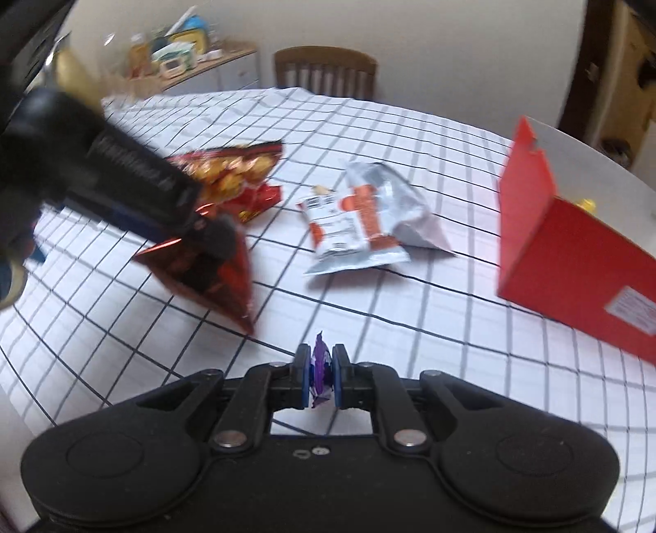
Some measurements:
The photo places the small purple wrapper @ (319,369) at a depth of 12.0cm.
The camera's distance to the copper packet @ (221,283) comes out to 18.3cm.
In this image, the depth of the wooden chair @ (325,70) is roughly 101.2cm.
